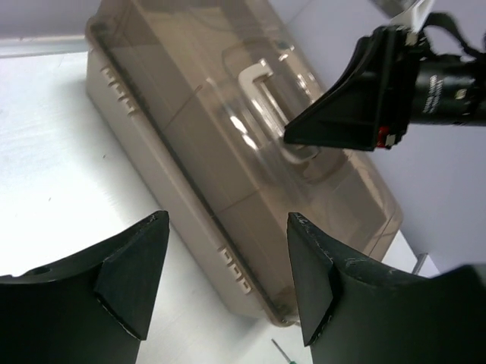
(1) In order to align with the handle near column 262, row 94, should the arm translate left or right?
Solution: right
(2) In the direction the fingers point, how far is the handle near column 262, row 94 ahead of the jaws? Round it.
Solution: about 18 cm
